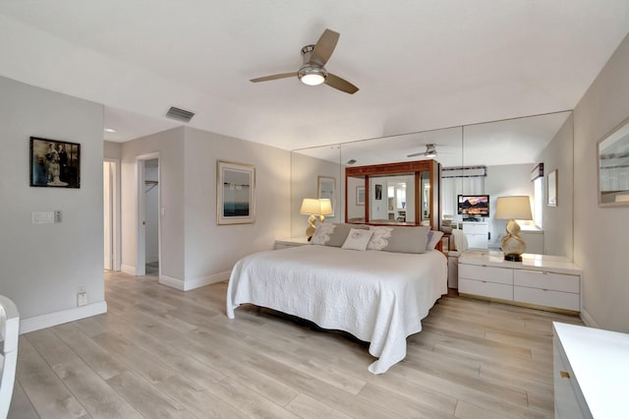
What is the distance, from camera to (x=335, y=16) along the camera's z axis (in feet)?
7.32

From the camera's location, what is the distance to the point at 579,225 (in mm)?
2979

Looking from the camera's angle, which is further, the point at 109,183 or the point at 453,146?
the point at 109,183

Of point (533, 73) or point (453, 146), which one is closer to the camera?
point (533, 73)

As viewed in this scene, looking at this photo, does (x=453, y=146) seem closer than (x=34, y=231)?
No

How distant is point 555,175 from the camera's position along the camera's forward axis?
3.38m

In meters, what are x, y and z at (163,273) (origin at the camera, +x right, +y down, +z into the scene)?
(-2.38, 1.01, 4.47)

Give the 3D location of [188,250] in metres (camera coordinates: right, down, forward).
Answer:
(-1.86, 0.60, 4.19)

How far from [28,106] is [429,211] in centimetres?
478

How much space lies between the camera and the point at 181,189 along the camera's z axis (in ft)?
13.7

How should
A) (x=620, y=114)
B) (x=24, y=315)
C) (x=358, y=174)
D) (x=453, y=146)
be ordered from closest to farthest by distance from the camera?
(x=620, y=114) → (x=24, y=315) → (x=453, y=146) → (x=358, y=174)

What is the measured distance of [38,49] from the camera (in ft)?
8.43

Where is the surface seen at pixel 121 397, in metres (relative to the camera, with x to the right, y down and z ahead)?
(-1.23, 1.20, 1.81)

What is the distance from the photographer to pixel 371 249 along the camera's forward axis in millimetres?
3678

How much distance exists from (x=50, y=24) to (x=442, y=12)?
3202 mm

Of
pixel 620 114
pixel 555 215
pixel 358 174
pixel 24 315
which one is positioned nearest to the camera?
pixel 620 114

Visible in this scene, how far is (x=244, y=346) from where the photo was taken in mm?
2477

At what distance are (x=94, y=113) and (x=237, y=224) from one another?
96.5 inches

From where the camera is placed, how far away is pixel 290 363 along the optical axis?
221 centimetres

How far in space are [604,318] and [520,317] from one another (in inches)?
30.6

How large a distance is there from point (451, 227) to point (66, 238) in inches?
186

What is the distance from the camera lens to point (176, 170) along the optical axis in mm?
4246

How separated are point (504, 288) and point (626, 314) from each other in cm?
148
